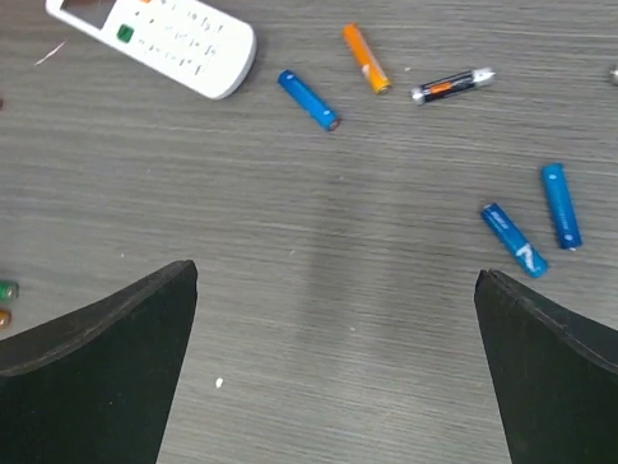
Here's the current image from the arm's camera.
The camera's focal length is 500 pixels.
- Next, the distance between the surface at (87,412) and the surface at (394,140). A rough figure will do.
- about 21 centimetres
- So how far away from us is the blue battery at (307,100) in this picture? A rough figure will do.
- about 27 centimetres
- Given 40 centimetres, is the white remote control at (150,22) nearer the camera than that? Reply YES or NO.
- YES
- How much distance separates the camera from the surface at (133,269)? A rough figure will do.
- about 30 centimetres
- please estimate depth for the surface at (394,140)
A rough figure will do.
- about 27 centimetres
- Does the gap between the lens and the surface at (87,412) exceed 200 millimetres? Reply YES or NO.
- NO
